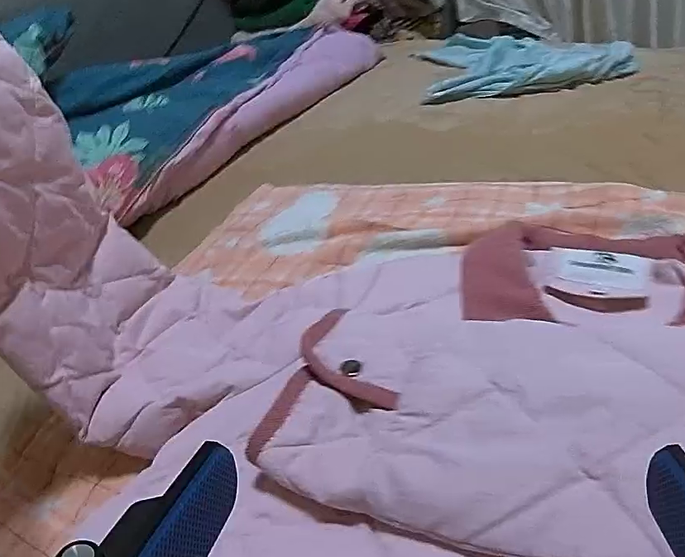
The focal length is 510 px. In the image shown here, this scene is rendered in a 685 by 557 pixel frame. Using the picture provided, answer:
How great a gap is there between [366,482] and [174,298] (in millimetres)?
290

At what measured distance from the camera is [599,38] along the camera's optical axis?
82.00 inches

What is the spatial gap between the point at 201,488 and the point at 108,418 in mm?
304

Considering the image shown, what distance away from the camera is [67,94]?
83.7 cm

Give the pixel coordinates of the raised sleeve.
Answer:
[8,196]

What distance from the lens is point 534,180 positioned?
586 mm

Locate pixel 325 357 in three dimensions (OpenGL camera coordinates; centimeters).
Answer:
(-1.1, -4.9, -32.0)

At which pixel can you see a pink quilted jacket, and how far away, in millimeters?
(612, 428), 219 millimeters

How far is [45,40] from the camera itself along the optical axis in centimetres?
71.8

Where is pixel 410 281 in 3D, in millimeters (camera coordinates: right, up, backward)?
(57, -3, -425)

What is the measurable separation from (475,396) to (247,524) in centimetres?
15.1

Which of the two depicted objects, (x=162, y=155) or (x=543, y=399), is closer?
(x=543, y=399)

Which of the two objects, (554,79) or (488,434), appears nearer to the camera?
(488,434)

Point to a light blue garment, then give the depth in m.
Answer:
(529, 68), 0.897 m

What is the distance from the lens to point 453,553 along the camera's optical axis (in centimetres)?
22.3

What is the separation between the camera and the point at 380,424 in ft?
0.92

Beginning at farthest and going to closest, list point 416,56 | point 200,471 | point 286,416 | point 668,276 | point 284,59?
point 416,56
point 284,59
point 668,276
point 286,416
point 200,471

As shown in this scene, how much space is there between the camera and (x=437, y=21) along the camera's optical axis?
7.024ft

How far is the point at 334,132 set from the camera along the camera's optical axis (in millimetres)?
911

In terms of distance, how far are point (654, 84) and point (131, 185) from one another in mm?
1003
